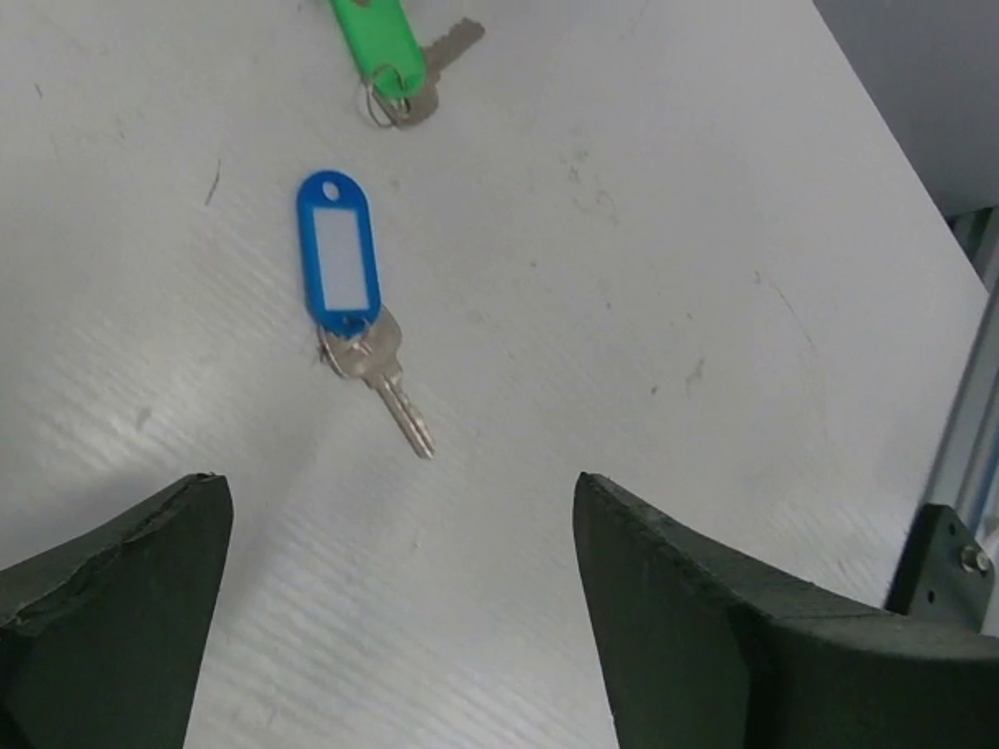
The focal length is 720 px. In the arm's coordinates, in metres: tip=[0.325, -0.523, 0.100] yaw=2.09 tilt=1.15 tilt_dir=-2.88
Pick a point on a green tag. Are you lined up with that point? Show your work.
Green tag: pixel (383, 45)
Where the gripper would land if lowered straight down: (296, 505)
Error right in the picture ≈ 0.015 m
Error up in the picture ≈ 0.137 m
Picture right, in the arm's axes = (cos(yaw), sin(yaw)) = (cos(2.09), sin(2.09)) = (-0.496, 0.868)
Picture up, in the arm's axes = (-sin(yaw), cos(yaw)) = (-0.868, -0.496)
Move = error right × picture right + error up × picture up = 0.015 × (-0.496, 0.868) + 0.137 × (-0.868, -0.496) = (-0.126, -0.055) m
Goal = tip + move = (0.325, -0.523) + (-0.126, -0.055) = (0.199, -0.578) m
Length of the move = √((-0.126)² + (-0.055)²) = 0.137 m
Lined up (within 0.02 m)? 0.137 ≥ 0.02, so no
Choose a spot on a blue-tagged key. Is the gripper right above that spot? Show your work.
Blue-tagged key: pixel (335, 215)
Where the gripper would land if lowered straight down: (296, 505)
Error right in the picture ≈ 0.004 m
Error up in the picture ≈ 0.081 m
Picture right, in the arm's axes = (cos(yaw), sin(yaw)) = (cos(2.09), sin(2.09)) = (-0.496, 0.868)
Picture up, in the arm's axes = (-sin(yaw), cos(yaw)) = (-0.868, -0.496)
Move = error right × picture right + error up × picture up = 0.004 × (-0.496, 0.868) + 0.081 × (-0.868, -0.496) = (-0.072, -0.037) m
Goal = tip + move = (0.325, -0.523) + (-0.072, -0.037) = (0.253, -0.560) m
Length of the move = √((-0.072)² + (-0.037)²) = 0.081 m
Lined up (within 0.02 m)? 0.081 ≥ 0.02, so no
